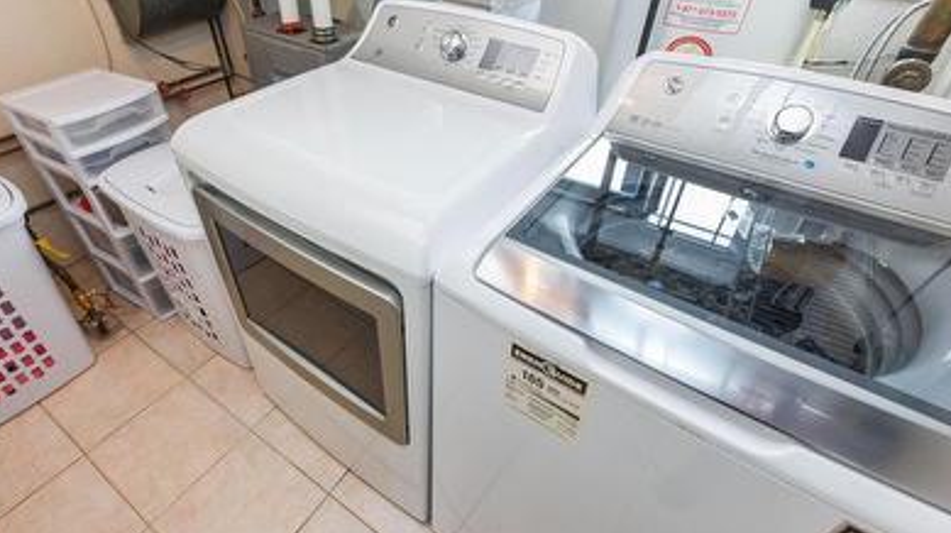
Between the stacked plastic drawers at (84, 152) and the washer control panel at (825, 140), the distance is 6 feet.
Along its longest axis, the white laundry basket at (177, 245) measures 2 feet.
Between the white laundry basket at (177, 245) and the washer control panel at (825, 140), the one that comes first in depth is the washer control panel.
